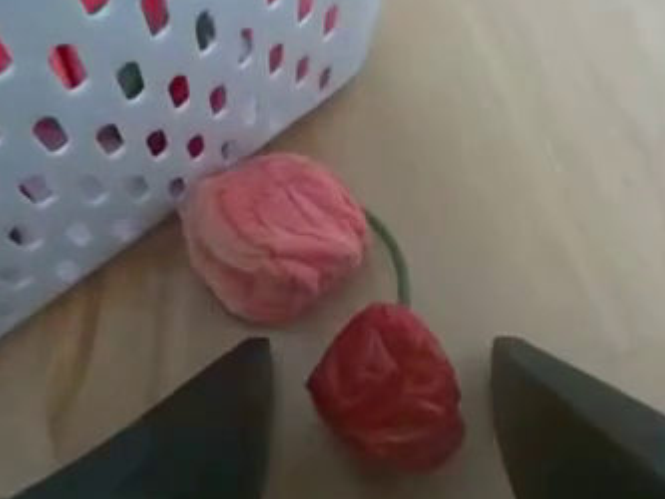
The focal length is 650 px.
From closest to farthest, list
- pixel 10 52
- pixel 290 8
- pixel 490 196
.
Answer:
pixel 10 52 → pixel 290 8 → pixel 490 196

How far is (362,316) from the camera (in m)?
0.104

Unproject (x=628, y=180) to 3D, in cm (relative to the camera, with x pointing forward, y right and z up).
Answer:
(12.2, 5.6, 1.3)

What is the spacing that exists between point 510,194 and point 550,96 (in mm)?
24

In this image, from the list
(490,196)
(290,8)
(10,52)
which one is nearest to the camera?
(10,52)

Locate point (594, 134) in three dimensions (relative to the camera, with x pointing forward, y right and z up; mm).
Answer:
(125, 51, 22)

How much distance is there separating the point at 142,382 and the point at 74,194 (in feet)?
0.110

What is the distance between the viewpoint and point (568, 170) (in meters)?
0.123

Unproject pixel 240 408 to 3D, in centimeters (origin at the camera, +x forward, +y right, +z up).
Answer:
(8.0, -1.1, -2.0)

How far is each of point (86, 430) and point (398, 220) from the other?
64 mm

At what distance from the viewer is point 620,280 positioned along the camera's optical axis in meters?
0.115

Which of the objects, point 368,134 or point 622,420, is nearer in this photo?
point 622,420

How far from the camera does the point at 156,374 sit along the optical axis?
0.109m

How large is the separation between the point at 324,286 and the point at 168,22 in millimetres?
47

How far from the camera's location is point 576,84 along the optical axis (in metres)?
0.129

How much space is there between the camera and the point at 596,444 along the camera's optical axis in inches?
2.86

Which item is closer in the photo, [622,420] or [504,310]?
[622,420]

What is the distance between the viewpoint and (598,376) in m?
0.109

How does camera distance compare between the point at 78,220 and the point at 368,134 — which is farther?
the point at 368,134

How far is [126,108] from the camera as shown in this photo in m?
0.090

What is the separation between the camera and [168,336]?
0.111 metres

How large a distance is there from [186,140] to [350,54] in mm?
37
